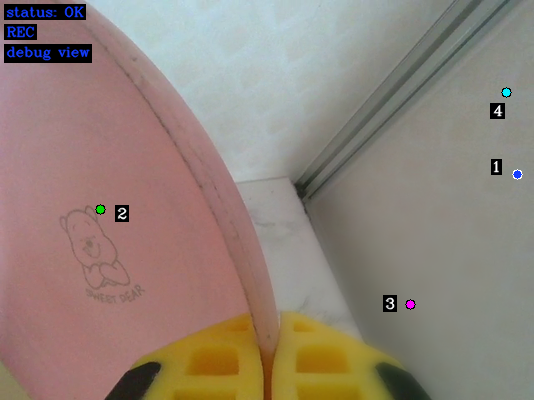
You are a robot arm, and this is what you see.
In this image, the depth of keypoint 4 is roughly 0.309 m.
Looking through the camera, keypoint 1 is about 0.312 m away.
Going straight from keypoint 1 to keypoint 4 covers 0.079 m.
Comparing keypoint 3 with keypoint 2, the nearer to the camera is keypoint 2.
